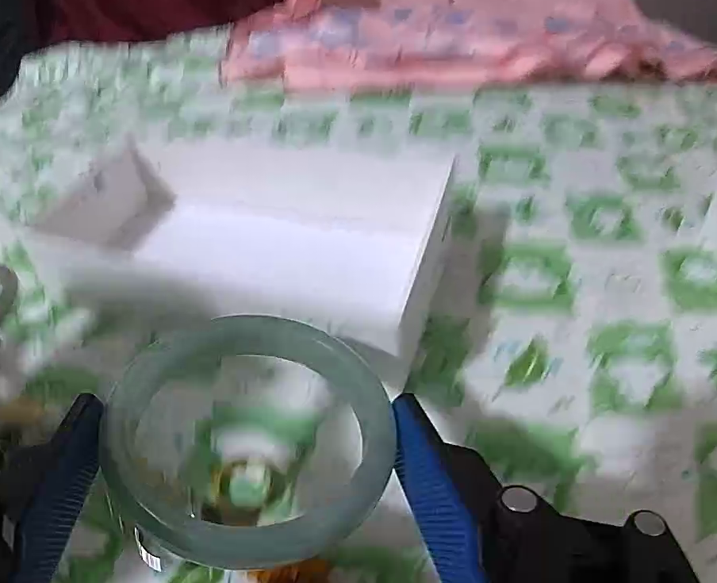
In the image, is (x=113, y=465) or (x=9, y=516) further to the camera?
(x=113, y=465)

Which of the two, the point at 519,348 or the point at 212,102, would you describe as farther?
the point at 212,102

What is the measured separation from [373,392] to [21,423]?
0.515 feet

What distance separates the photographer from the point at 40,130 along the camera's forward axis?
0.404 meters

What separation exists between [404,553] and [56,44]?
807mm

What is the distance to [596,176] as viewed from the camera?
266mm

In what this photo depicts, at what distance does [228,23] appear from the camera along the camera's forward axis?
1.743ft

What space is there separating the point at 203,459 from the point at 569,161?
0.263 meters

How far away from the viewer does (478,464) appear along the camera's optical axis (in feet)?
0.300

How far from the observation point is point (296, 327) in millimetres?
135

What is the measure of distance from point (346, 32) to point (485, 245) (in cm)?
30.9

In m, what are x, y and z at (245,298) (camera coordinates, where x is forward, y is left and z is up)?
(0.158, 0.037, -0.002)

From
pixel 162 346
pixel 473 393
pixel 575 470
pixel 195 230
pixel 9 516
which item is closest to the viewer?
pixel 9 516

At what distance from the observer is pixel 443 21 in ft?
1.412

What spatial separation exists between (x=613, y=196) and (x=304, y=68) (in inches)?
9.93

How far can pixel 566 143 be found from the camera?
292 millimetres

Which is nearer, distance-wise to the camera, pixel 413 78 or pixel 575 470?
pixel 575 470

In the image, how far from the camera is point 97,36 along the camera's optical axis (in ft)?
1.862

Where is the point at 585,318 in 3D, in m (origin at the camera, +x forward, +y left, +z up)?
(0.194, -0.099, -0.012)

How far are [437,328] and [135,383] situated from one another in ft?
0.401

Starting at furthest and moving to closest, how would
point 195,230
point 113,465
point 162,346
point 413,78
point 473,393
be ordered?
point 413,78, point 195,230, point 473,393, point 162,346, point 113,465

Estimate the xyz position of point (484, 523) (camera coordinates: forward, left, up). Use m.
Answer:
(0.075, -0.023, -0.039)

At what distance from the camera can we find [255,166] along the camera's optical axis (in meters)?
0.222
